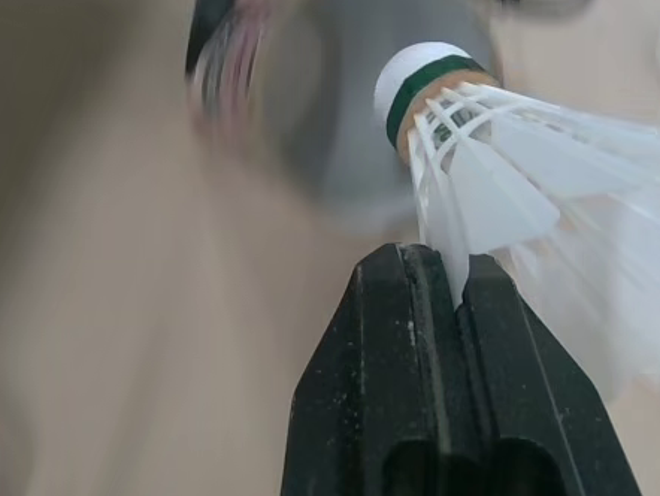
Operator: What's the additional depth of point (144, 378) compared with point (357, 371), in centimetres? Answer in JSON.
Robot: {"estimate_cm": 15.0}
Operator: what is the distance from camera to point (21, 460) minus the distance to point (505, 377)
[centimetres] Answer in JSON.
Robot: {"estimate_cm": 12.5}
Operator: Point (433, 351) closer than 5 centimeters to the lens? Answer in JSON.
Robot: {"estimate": false}
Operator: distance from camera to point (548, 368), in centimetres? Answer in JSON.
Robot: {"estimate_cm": 6.4}
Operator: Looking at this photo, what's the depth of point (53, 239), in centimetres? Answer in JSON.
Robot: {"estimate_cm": 21.8}
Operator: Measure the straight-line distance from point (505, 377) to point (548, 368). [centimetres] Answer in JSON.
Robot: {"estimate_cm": 0.6}
